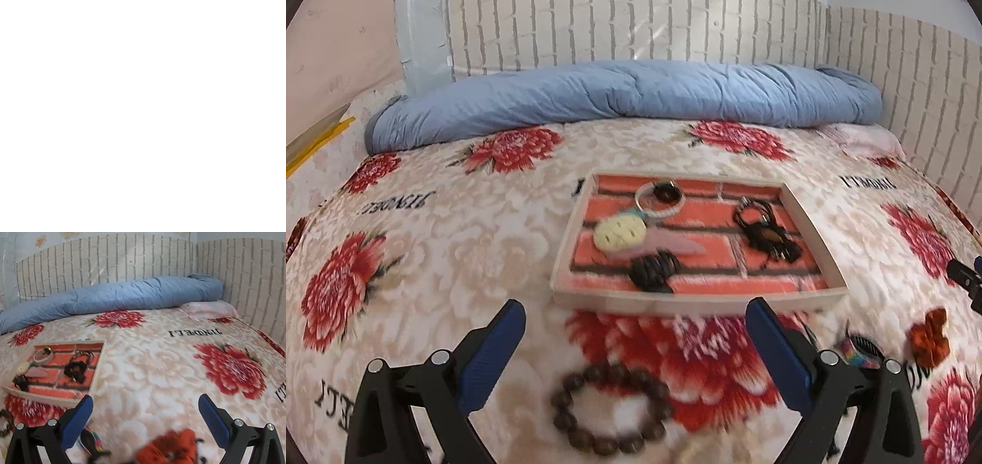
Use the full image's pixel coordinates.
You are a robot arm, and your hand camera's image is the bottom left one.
**Question:** depth check: the spot at pixel (179,320) vs the orange-red scrunchie @ (171,453), which is farther
**Answer:** spot at pixel (179,320)

**Question:** Depth to the spot at pixel (164,302), please. Measure in centimeters. Digits only.
**Answer:** 78.0

**Question:** Estimate the true distance between the rainbow-edged hair clip @ (92,441) and the orange-red scrunchie @ (171,453). Measure in centimeters. Digits only.
**Answer:** 12.9

